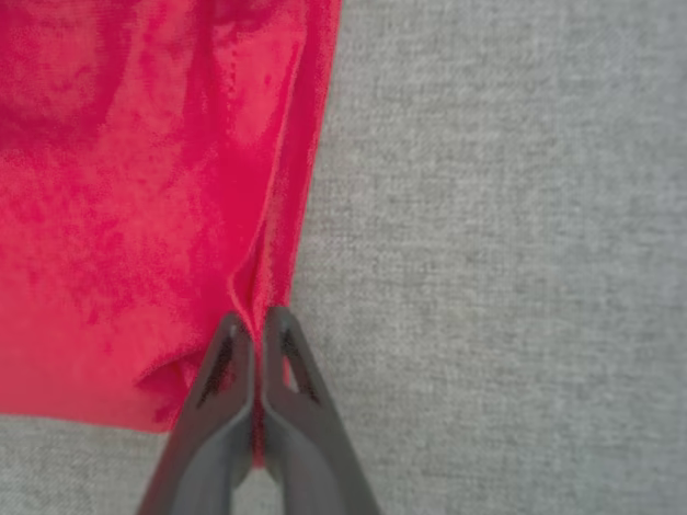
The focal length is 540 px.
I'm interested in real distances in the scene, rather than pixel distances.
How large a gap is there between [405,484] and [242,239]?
5.7cm

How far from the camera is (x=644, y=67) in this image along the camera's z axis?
0.369 feet

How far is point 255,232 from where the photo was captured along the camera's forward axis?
107 millimetres

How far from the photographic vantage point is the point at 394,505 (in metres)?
0.105

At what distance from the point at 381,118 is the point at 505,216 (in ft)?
0.098

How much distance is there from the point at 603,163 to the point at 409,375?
0.173 feet

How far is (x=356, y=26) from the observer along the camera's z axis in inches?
4.49

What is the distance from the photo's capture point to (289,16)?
112 millimetres

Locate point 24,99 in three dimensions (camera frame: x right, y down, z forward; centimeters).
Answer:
(-7.1, -3.6, 11.1)

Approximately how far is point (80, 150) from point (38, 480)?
0.075m

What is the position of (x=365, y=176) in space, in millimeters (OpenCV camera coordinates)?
(4, -16, 110)

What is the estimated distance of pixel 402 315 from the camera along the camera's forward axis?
10.7 centimetres

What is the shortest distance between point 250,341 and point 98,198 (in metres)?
0.049

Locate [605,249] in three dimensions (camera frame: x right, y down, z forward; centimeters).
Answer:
(4.7, -0.1, 10.9)

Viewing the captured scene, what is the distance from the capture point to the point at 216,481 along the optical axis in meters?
0.066

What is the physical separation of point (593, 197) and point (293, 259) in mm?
56

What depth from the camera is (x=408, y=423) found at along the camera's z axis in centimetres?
10.6

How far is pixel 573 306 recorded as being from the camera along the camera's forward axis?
10.8 cm
